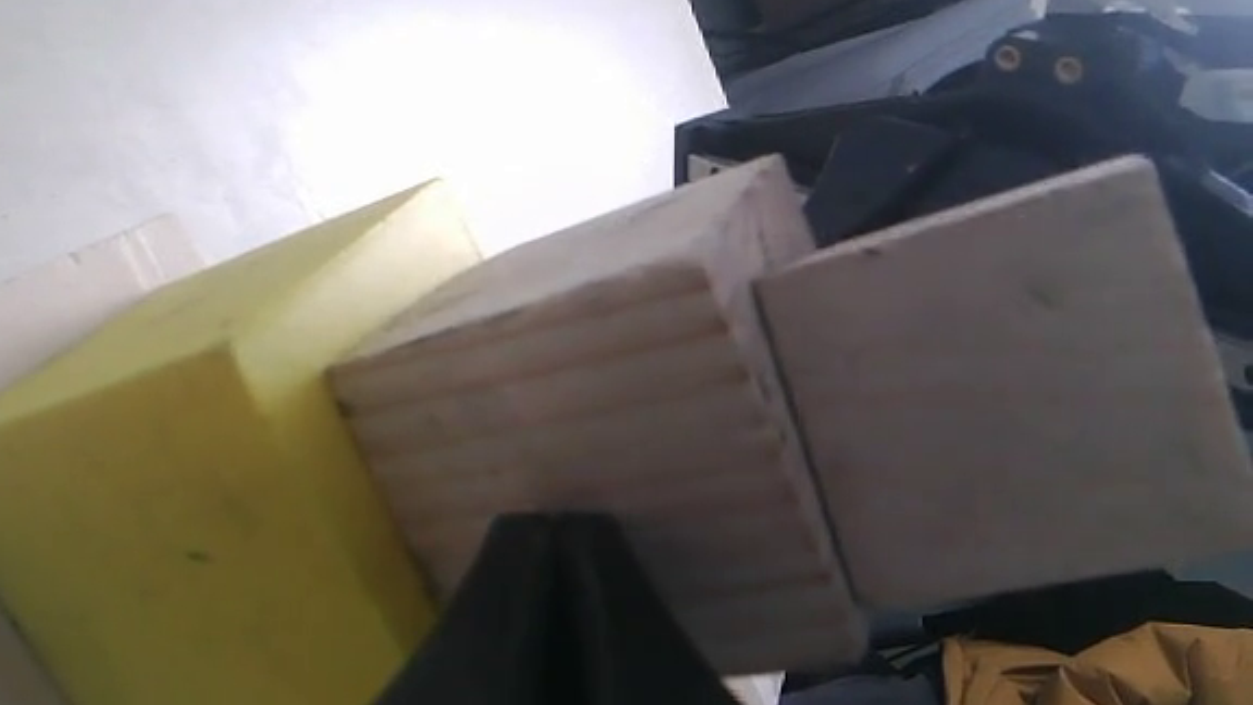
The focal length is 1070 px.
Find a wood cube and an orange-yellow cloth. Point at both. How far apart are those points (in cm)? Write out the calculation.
Wood cube: pixel (999, 362), depth ≈ 10.4 cm
Orange-yellow cloth: pixel (1182, 673), depth ≈ 135.5 cm
Difference in the image plane ≈ 87.1 cm
Depth difference = 135.5 - 10.4 = 125.1 cm
Straight-line distance = √(difference in the image plane² + depth difference²) = √(87.1² + 125.1²) = 152.4 cm
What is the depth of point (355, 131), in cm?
40.0
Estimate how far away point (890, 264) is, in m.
0.104
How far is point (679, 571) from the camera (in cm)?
11.7
